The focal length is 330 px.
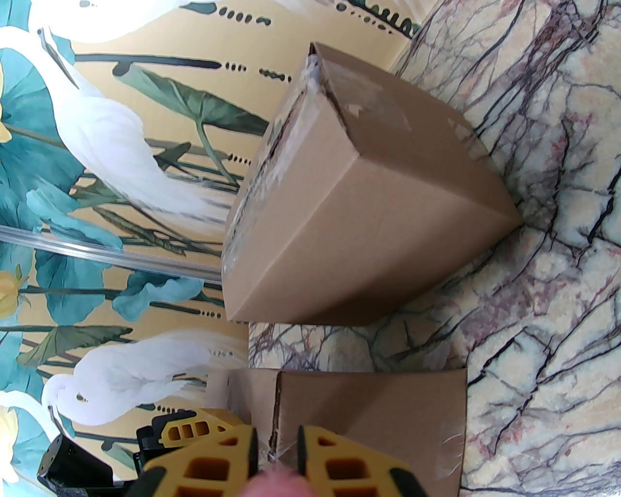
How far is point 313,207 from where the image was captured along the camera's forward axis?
16.8 centimetres

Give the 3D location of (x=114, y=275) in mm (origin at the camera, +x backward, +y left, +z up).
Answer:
(-839, 468, -67)

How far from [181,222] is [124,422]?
0.53 m

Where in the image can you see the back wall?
(259, 145)

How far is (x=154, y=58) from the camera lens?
15.55 inches

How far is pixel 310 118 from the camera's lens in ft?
0.55

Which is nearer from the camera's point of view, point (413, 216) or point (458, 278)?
point (413, 216)

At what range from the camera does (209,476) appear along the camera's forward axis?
69 millimetres

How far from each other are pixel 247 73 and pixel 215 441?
0.48 metres

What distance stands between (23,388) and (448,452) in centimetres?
91.5

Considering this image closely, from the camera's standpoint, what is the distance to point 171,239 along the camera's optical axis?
80.7 cm

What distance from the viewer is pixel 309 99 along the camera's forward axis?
167 millimetres

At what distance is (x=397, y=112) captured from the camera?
0.577ft

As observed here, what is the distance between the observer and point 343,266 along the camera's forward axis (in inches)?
8.77

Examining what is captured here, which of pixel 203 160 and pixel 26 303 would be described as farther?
pixel 26 303

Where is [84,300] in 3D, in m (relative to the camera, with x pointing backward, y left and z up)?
(-0.770, 0.537, -0.133)

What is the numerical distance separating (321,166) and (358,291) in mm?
138

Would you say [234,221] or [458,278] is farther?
[234,221]
